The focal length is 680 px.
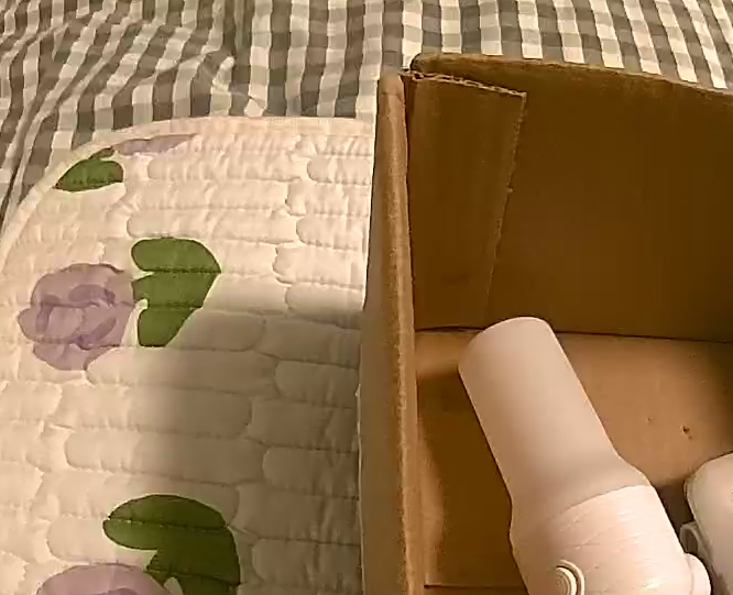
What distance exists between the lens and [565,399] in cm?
16.4

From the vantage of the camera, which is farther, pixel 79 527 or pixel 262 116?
pixel 262 116

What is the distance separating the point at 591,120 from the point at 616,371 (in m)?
0.087

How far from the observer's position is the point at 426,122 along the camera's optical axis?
15.5 centimetres

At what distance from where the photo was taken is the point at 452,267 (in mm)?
188

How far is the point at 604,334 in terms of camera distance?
0.210 m

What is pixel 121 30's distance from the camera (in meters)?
0.343

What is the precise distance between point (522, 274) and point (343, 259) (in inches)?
2.55

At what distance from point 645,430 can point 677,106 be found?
0.099m

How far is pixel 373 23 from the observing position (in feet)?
1.080

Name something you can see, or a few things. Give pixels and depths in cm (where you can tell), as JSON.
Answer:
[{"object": "white quilted floral mat", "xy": [161, 427], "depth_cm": 19.6}, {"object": "round button", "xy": [567, 585], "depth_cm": 13.9}, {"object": "open brown cardboard box", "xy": [386, 416]}]

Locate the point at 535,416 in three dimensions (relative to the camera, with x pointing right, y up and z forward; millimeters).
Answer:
(42, -29, 162)

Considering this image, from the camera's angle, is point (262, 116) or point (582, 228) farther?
point (262, 116)

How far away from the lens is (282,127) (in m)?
0.266

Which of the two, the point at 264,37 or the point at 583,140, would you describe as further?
the point at 264,37

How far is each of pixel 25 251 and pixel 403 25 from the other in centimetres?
20.5

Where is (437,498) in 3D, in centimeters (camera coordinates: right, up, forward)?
(1.9, -5.5, 18.0)

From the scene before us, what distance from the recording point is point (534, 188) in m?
0.166
